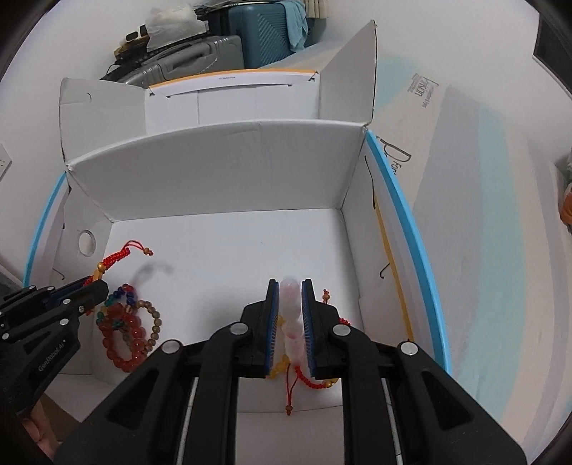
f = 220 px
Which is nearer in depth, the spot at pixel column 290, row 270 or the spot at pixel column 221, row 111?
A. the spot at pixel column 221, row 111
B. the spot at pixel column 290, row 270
B
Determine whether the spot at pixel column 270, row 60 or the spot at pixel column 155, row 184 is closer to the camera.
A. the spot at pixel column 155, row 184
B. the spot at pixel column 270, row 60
A
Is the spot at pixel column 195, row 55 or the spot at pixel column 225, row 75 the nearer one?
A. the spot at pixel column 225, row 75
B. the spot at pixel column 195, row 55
A
